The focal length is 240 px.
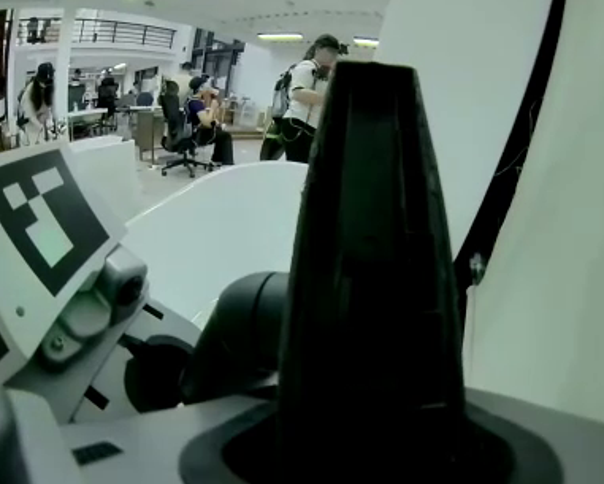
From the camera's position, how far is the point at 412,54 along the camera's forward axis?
24.9 centimetres

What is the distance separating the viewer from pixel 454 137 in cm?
25.4

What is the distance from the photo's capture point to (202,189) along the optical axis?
3.185 ft

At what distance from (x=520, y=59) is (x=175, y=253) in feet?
3.399

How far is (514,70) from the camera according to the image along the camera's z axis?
181 mm

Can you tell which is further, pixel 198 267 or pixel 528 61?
pixel 198 267

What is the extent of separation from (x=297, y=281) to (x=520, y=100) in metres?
0.342

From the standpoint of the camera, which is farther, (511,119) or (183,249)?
(183,249)

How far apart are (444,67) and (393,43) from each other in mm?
78

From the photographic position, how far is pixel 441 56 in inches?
9.01

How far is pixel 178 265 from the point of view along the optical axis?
0.894 metres

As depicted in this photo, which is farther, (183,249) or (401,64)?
(183,249)

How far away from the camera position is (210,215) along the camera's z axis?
100.2cm

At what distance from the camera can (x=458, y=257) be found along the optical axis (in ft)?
0.993

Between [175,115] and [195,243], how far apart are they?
2.286 metres

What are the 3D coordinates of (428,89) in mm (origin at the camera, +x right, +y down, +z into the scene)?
(151, -204, 253)

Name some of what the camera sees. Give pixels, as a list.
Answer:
- dark tapered slab (373, 297)

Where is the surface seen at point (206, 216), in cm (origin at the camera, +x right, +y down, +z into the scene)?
(-38.7, -10.3, 98.9)
